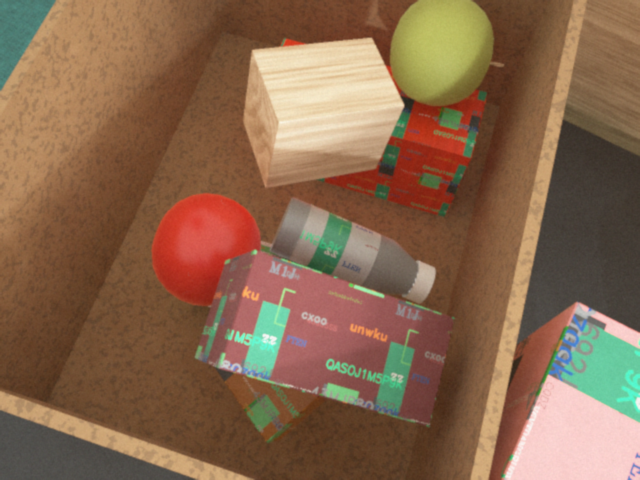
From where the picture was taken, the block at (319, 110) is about 15 in away.
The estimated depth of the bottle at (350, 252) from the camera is 18 in.
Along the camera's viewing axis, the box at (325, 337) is 13 in out.
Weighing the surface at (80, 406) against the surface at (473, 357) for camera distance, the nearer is the surface at (473, 357).
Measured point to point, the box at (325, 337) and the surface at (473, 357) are 3 in apart.
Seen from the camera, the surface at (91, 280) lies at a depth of 20 in.
